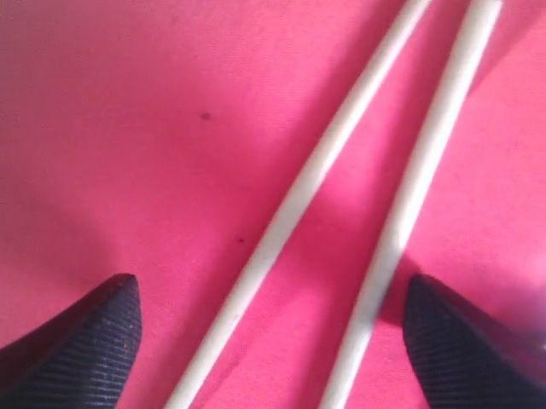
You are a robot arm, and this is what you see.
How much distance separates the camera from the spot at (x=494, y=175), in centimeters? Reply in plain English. From the lens, the spot at (x=494, y=175) is about 11.5 centimeters away.
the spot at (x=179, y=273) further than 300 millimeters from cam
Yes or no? No.
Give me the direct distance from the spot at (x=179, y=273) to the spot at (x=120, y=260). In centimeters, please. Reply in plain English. The distance from the spot at (x=179, y=273) to the spot at (x=120, y=260) is 1.8 centimeters.
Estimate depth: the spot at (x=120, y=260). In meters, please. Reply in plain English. The spot at (x=120, y=260) sits 0.128 meters from the camera.
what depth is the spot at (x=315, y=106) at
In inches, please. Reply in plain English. The z-distance from the camera to the spot at (x=315, y=106) is 4.5 inches.
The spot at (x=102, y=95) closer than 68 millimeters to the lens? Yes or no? No.
